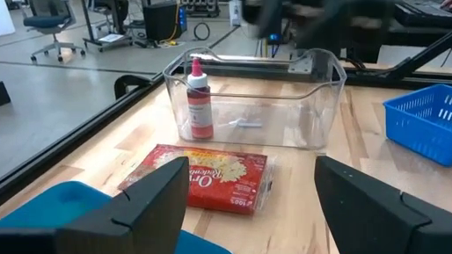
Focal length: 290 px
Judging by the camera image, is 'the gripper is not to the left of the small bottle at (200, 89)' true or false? true
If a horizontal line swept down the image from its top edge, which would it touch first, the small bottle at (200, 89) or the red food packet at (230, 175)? the small bottle
